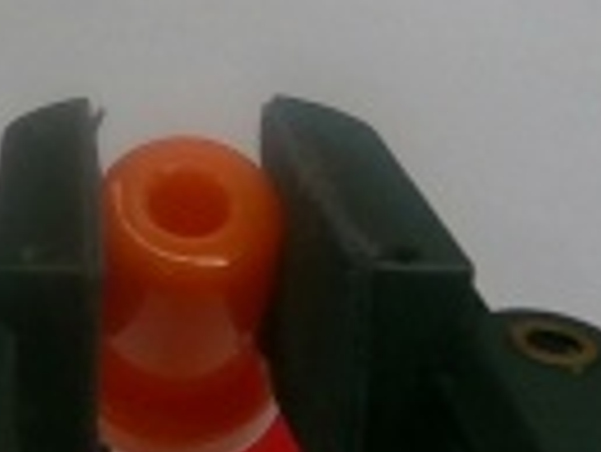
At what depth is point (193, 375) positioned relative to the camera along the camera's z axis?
0.297 feet

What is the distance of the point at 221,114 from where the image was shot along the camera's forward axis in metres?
0.269

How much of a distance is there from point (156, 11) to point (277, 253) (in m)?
0.228

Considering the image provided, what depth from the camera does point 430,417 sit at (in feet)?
0.243

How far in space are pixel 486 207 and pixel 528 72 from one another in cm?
5.6

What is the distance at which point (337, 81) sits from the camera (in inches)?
11.09

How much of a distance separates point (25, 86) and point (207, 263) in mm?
207

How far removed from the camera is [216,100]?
0.897 ft

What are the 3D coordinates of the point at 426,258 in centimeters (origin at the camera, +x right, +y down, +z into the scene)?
(0.8, 0.2, 7.2)

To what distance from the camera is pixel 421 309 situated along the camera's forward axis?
7.2 cm

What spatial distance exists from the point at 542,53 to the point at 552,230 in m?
0.068

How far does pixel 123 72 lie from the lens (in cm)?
27.9

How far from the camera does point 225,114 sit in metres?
0.270

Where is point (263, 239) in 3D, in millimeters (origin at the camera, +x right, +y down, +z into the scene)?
(-3, 1, 84)

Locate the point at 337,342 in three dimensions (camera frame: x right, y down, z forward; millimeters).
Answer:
(2, 8, 74)

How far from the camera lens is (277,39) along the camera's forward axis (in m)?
0.293

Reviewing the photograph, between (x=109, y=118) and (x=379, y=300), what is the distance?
0.205 metres
